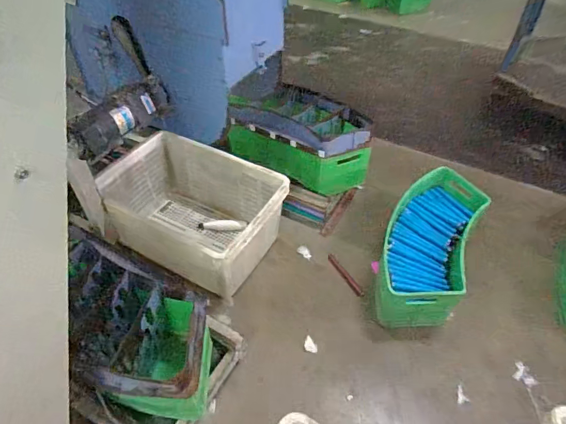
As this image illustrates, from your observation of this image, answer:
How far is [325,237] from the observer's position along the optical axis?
1.568 meters

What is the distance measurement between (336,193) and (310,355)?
1.971ft

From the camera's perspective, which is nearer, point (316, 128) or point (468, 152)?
point (316, 128)

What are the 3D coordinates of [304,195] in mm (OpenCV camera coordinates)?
(85, -65, 1587)

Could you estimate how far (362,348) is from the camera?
125.1 centimetres

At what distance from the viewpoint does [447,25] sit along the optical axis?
2.092 m

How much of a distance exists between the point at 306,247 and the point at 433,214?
0.503 m

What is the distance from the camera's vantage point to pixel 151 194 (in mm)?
1565

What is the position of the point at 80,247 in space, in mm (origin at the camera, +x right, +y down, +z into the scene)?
(-523, 91, 1053)

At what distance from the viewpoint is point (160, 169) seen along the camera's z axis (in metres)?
1.641

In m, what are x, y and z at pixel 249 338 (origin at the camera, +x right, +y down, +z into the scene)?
(-0.110, 0.412, 1.331)

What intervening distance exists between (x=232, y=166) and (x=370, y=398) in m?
0.889

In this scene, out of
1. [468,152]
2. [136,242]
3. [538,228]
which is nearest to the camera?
[136,242]

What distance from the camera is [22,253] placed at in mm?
580

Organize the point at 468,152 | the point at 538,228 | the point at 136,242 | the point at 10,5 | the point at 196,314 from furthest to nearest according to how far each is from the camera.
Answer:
the point at 468,152 > the point at 538,228 > the point at 136,242 > the point at 196,314 > the point at 10,5

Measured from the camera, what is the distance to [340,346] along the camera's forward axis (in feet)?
4.161

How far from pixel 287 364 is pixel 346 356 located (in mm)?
186

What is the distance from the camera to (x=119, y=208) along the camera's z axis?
1.356 metres

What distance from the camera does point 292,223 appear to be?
1634 mm

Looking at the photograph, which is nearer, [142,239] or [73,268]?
[73,268]

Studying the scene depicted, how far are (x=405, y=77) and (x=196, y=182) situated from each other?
3.944ft

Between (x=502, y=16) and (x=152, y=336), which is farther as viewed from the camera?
(x=502, y=16)

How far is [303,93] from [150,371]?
1.065 metres
